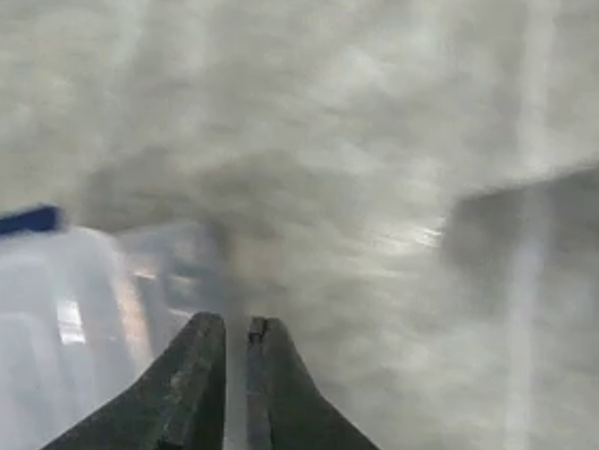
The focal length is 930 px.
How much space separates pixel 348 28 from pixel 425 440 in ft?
0.26

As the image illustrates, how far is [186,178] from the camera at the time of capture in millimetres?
204

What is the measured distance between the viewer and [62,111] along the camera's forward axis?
224mm

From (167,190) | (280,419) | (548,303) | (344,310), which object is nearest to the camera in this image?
(280,419)

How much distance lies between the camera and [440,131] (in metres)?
0.16

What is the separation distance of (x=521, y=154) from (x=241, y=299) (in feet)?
0.24

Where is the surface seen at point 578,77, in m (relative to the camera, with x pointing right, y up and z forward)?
(0.044, 0.023, 0.148)

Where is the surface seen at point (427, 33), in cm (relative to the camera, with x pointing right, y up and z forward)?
(2.2, 3.3, 16.2)

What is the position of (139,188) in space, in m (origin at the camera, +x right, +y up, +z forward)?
(-0.037, 0.008, 0.213)

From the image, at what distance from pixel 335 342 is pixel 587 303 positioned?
53mm

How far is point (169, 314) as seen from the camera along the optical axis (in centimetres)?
19.3

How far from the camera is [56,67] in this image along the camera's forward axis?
0.730 feet

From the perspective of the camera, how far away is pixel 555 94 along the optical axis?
15.1 cm

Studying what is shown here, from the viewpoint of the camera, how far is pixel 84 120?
0.22m

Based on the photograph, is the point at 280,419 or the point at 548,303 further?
the point at 548,303

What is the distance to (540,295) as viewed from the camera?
0.16 meters

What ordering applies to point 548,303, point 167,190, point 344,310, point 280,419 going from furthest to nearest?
point 167,190 > point 344,310 > point 548,303 > point 280,419

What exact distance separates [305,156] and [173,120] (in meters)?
0.04

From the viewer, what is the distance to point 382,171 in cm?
17.3

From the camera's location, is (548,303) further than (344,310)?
No

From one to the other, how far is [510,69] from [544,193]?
0.070 feet

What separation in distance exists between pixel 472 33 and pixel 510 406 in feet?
0.22
